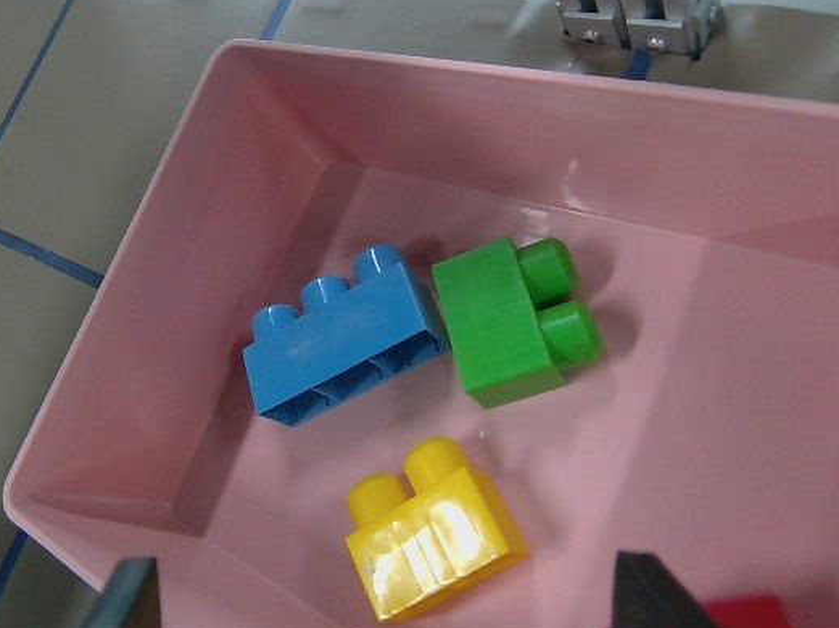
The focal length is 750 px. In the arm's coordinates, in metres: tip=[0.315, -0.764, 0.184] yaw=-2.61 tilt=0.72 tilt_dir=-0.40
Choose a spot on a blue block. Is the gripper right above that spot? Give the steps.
Blue block: at (358, 335)
Going straight down, the gripper lands at: (567, 610)
Error right in the picture ≈ -0.068 m
Error up in the picture ≈ 0.120 m
Picture right, in the arm's axes = (cos(yaw), sin(yaw)) = (cos(-2.61), sin(-2.61)) = (-0.862, -0.507)
Picture up, in the arm's axes = (-sin(yaw), cos(yaw)) = (0.507, -0.862)
Move = error right * picture right + error up * picture up = -0.068 * (-0.862, -0.507) + 0.120 * (0.507, -0.862) = (0.119, -0.069) m
Target = tip + move = (0.315, -0.764) + (0.119, -0.069) = (0.434, -0.833) m
Distance to move = sqrt(0.119^2 + (-0.069)^2) = 0.138 m
Lined up (within 0.02 m)? 0.138 >= 0.02, so no
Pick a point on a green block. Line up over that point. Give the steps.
Green block: at (519, 334)
Going straight down, the gripper lands at: (567, 610)
Error right in the picture ≈ 0.006 m (measured in the arm's xy plane; from this camera angle, the point appears left of the landing spot)
Error up in the picture ≈ 0.105 m
Picture right, in the arm's axes = (cos(yaw), sin(yaw)) = (cos(-2.61), sin(-2.61)) = (-0.862, -0.507)
Picture up, in the arm's axes = (-sin(yaw), cos(yaw)) = (0.507, -0.862)
Move = error right * picture right + error up * picture up = 0.006 * (-0.862, -0.507) + 0.105 * (0.507, -0.862) = (0.048, -0.094) m
Target = tip + move = (0.315, -0.764) + (0.048, -0.094) = (0.363, -0.858) m
Distance to move = sqrt(0.048^2 + (-0.094)^2) = 0.106 m
Lined up before moving (within 0.02 m)? 0.106 >= 0.02, so no
